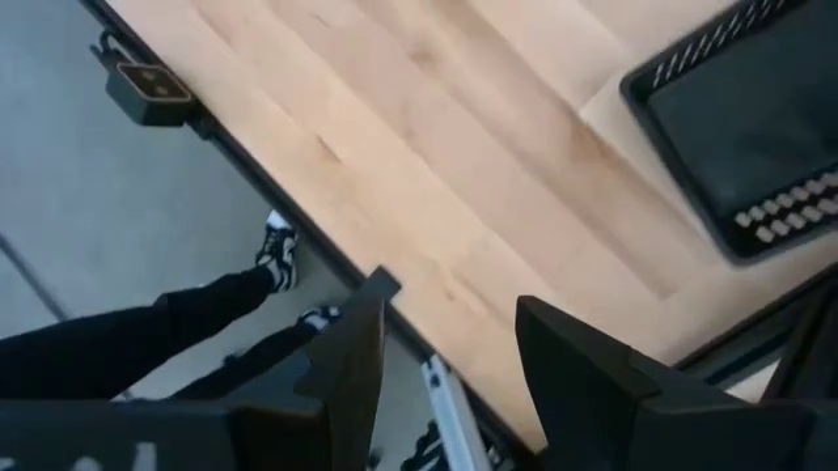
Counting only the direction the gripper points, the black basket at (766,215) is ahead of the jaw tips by 0.123 m.
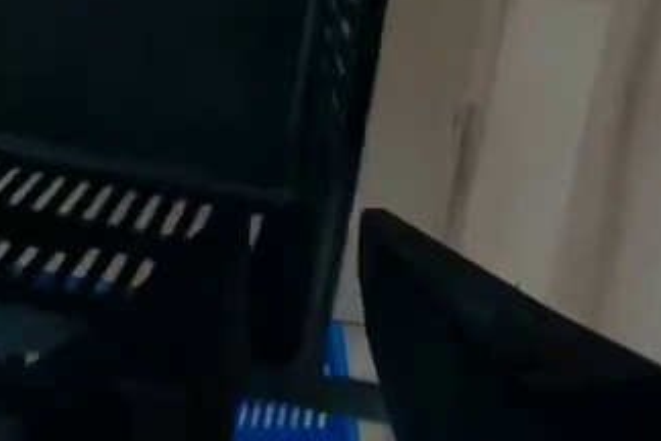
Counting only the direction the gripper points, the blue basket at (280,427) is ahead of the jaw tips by 0.153 m.
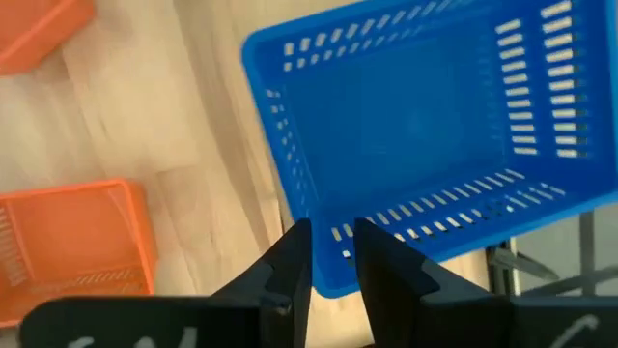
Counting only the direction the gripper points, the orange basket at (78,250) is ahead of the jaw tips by 0.176 m.
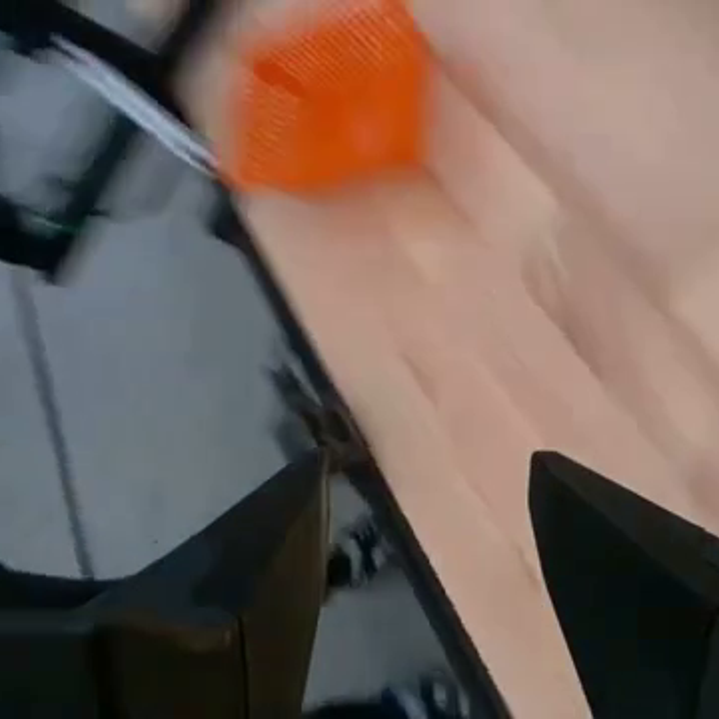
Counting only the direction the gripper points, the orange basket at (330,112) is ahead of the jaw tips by 0.441 m.
